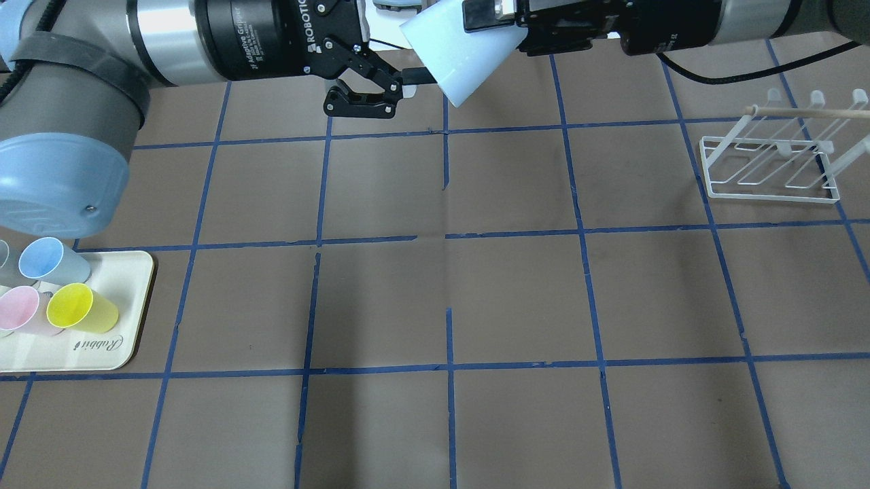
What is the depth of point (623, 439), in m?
0.72
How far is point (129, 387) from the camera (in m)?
0.80
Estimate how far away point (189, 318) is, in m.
0.84
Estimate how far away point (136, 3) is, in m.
0.33
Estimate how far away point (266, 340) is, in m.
0.83
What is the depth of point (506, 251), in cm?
86.4
